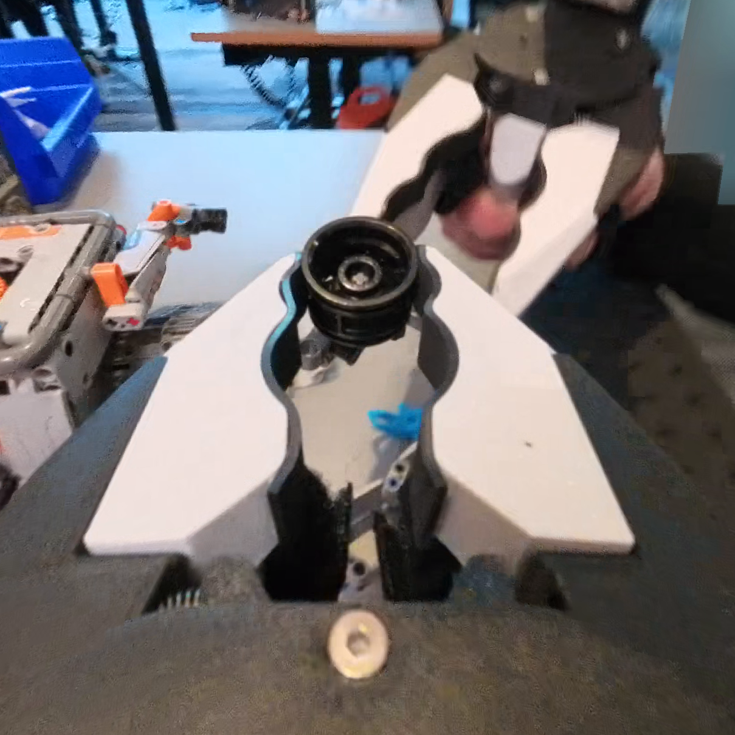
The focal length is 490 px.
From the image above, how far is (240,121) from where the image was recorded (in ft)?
8.313

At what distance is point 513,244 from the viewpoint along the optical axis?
0.546ft

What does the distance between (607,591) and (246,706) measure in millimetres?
41

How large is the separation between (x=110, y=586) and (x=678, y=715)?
0.060 meters

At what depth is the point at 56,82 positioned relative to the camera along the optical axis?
52.4cm

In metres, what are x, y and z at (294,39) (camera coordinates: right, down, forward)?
(-0.214, -0.965, 1.314)

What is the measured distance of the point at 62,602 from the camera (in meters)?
0.060

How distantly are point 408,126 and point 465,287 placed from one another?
108 millimetres

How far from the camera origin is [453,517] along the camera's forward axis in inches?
2.87

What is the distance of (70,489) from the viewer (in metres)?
0.071

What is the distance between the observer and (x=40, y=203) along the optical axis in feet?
1.461

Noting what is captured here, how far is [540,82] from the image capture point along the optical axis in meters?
0.184

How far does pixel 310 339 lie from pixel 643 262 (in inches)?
8.93

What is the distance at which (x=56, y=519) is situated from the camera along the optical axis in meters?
0.068

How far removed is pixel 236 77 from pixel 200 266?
3.332 meters

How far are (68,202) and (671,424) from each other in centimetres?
51.6

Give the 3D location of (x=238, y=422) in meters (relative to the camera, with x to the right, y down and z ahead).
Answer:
(-0.021, 0.008, 0.081)

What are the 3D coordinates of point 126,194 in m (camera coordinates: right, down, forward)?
(-0.235, -0.172, 0.456)
